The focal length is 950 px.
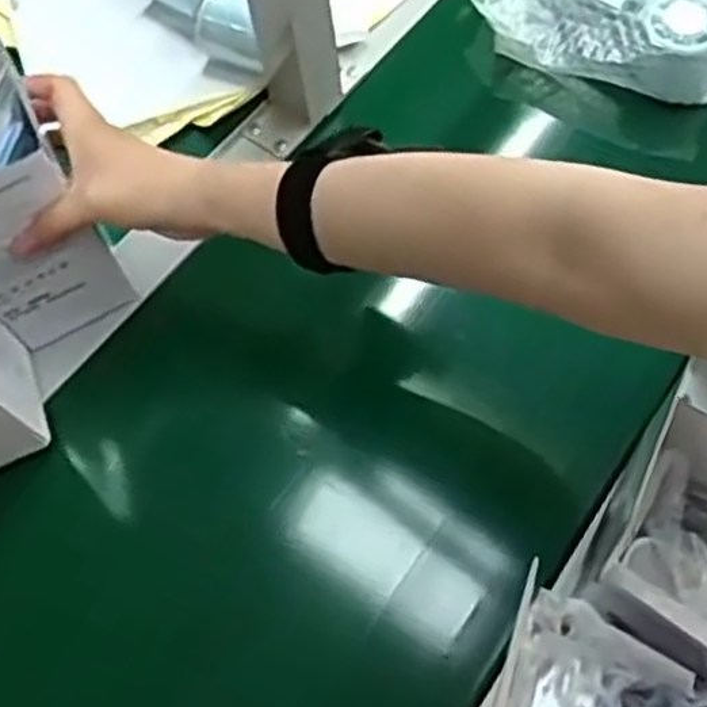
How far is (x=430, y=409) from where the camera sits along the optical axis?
0.713 metres

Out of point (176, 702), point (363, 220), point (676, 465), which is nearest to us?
point (676, 465)

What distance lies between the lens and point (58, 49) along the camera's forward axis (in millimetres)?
718

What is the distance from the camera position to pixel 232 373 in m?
0.719

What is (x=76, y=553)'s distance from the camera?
30.84 inches

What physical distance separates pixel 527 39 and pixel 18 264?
37.4 centimetres

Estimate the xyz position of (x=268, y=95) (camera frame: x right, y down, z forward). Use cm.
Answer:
(-6.1, -18.5, 66.8)

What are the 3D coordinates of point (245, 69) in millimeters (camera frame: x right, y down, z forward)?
(-77, -204, 668)

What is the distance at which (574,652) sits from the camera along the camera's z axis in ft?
1.161

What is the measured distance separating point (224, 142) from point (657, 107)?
1.049ft

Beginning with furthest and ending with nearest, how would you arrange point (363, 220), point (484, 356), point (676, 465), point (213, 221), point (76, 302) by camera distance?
1. point (484, 356)
2. point (76, 302)
3. point (213, 221)
4. point (363, 220)
5. point (676, 465)

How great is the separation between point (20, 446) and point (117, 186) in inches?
6.59

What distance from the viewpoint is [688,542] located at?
0.383 m

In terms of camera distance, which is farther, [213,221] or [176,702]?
[176,702]

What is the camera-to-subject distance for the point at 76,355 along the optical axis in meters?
0.625

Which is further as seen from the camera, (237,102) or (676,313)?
(237,102)

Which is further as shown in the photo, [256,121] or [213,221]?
[256,121]

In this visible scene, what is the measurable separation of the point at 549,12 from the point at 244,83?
0.229 m

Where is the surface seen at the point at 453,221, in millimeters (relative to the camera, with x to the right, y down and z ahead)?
(43, -58, 407)

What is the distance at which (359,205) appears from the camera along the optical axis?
0.426 meters

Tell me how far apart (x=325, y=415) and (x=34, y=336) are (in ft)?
0.711

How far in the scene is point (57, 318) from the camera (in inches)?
24.29

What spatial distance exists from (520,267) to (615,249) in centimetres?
6.2
